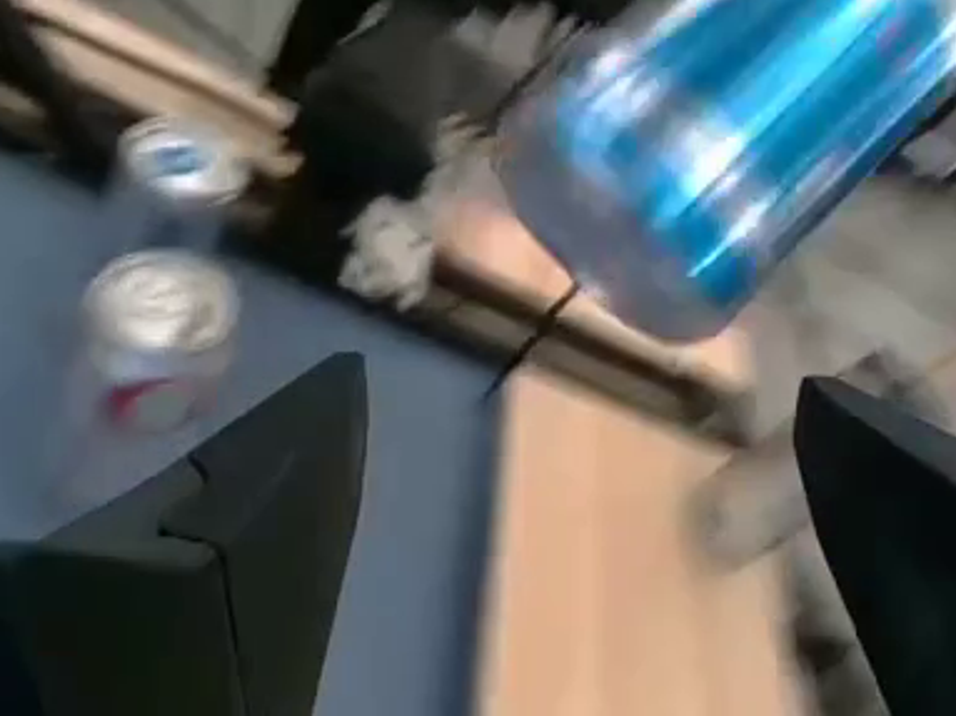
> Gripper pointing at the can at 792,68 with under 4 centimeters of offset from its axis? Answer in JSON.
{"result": false}
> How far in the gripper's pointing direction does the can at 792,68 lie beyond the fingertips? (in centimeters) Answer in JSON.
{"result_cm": 4.7}
